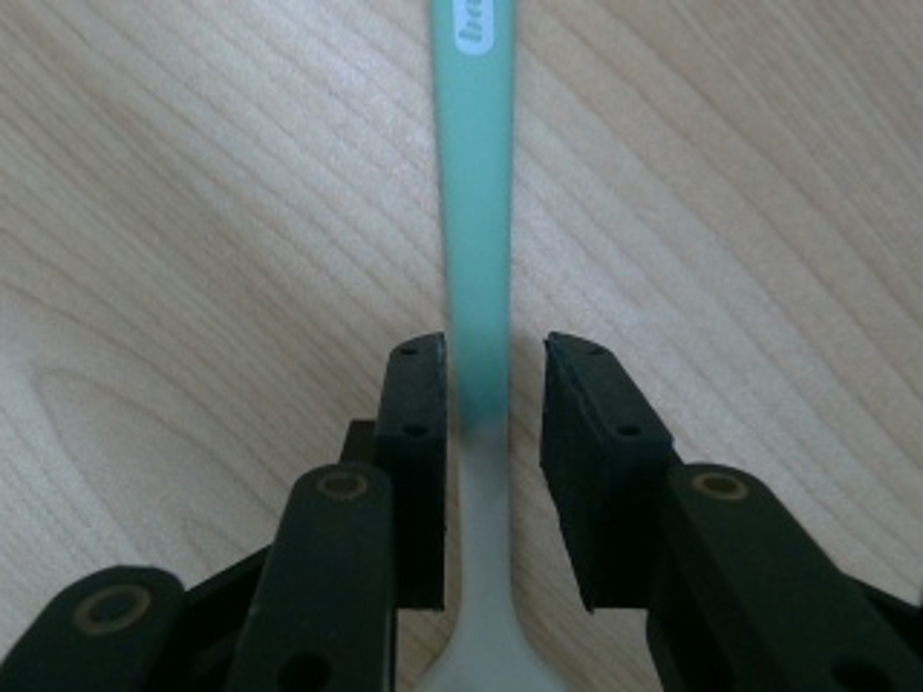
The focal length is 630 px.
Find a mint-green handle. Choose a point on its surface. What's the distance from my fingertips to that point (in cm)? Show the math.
Where the fingertips would meet: at (492, 382), depth ≈ 11.2 cm
Mint-green handle: at (471, 36), depth ≈ 11.0 cm
Ahead = object depth − fingertip depth = 11.0 − 11.2 = -0.2 cm
Right of the fingertips ≈ -0.4 cm
Down from the fingertips ≈ -6.1 cm
Distance = √(ahead² + right² + down²) = √((-0.2)² + (-0.4)² + (-6.1)²) = 6.1 cm
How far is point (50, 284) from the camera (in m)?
0.115
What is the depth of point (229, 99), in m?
0.115
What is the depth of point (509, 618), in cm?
10.8
